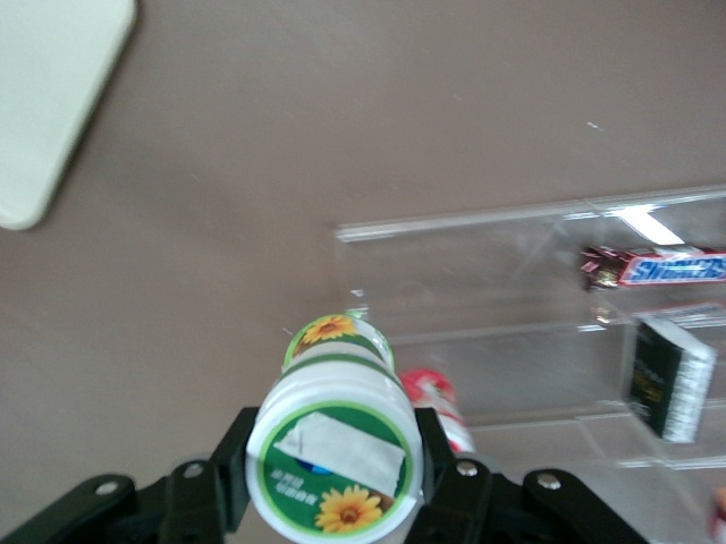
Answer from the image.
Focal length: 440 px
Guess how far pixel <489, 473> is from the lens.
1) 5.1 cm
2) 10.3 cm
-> 2
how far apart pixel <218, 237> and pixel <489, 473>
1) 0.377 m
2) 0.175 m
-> 1
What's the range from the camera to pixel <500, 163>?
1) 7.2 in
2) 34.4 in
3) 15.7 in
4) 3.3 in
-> 3
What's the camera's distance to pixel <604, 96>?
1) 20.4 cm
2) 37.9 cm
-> 2
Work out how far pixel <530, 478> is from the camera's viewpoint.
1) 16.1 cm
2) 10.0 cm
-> 2
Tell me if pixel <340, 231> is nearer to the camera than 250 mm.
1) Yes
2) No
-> 2
